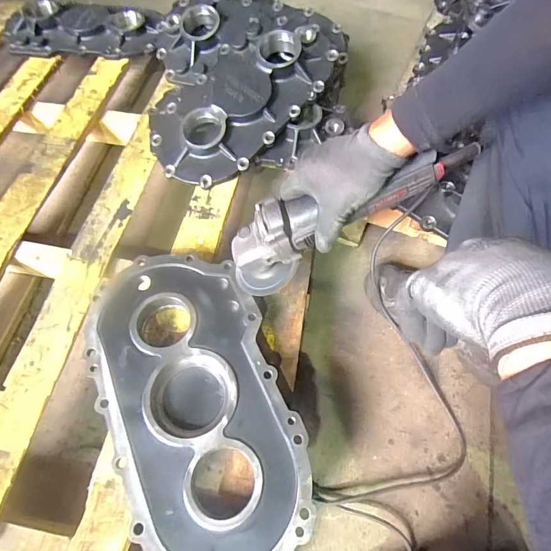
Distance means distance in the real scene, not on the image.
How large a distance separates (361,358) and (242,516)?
12.30 inches

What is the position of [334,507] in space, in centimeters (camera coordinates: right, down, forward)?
(8.5, 33.0, 56.1)

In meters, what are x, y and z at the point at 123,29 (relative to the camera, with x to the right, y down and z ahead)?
(-0.354, -0.576, 0.870)

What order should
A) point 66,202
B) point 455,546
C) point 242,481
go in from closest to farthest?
point 242,481 → point 455,546 → point 66,202

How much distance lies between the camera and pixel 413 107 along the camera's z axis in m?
0.338

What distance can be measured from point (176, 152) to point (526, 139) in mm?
541

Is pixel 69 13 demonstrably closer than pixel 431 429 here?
No

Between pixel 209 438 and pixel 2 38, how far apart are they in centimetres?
101.3

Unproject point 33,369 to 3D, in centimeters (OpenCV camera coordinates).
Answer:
(-33.4, 12.9, 53.8)

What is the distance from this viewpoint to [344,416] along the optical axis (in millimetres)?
615

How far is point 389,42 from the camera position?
109.8 centimetres

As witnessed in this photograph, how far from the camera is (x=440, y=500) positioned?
563mm

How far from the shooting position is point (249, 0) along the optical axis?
0.812 metres

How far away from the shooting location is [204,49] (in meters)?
0.780

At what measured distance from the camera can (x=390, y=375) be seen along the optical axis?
0.642m

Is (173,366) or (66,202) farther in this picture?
(66,202)

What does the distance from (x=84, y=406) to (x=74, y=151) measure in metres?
0.473

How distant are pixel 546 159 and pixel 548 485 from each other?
0.363 m

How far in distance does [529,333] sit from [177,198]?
0.747m

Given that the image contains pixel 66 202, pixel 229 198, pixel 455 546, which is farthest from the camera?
pixel 66 202

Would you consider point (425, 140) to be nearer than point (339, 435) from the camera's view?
Yes

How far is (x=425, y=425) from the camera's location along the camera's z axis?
60.8 cm

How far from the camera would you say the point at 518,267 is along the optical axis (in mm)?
209
